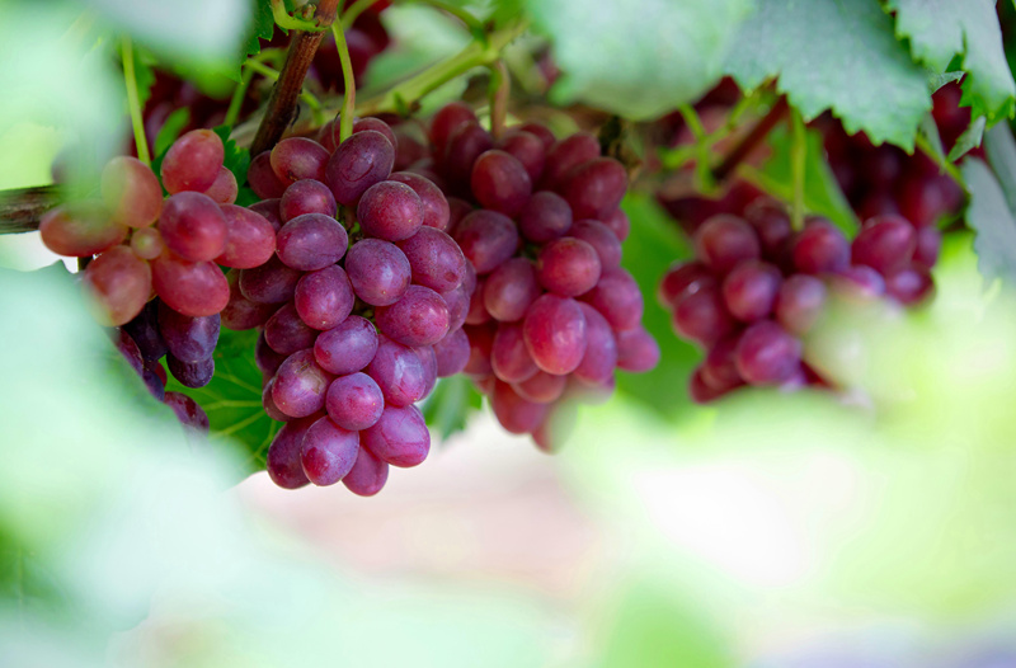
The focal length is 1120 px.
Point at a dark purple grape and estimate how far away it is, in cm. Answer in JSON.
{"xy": [555, 334], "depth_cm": 38.8}
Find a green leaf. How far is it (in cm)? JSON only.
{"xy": [235, 400], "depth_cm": 38.8}
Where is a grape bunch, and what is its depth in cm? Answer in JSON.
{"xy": [536, 268], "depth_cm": 40.4}
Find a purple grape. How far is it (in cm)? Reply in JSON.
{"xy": [377, 271], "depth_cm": 32.3}
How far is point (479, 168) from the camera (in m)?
0.400
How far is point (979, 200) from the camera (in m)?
0.460
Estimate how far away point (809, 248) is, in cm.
49.9
